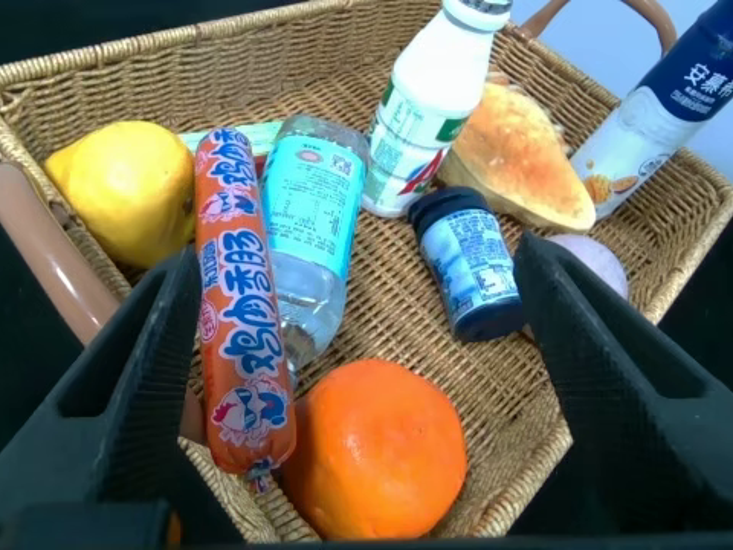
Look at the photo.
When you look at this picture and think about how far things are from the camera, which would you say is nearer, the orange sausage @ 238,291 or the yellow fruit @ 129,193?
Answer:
The orange sausage
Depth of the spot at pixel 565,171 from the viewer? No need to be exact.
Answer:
35 cm
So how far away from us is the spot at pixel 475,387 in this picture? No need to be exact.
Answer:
28 cm
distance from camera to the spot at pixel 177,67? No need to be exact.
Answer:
29 cm
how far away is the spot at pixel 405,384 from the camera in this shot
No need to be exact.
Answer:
19 cm
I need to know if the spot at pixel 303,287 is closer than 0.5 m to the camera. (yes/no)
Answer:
Yes
